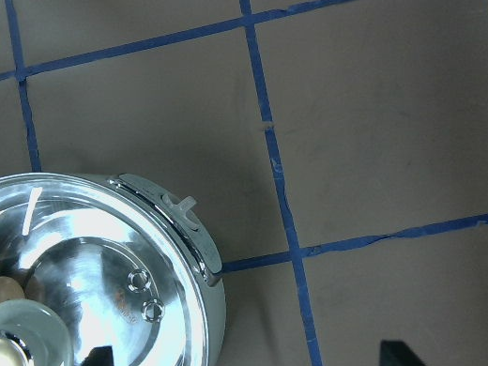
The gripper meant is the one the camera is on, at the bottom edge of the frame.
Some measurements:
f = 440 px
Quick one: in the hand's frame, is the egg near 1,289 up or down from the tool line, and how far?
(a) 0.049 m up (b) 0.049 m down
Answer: (b) 0.049 m down
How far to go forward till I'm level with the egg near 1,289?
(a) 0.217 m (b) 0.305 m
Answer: (a) 0.217 m
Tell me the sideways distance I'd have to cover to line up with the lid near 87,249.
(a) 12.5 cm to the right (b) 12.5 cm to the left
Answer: (b) 12.5 cm to the left
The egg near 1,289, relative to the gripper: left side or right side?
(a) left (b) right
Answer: (a) left
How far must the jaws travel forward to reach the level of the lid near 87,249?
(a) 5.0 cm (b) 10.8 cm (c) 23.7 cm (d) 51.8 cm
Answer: (c) 23.7 cm
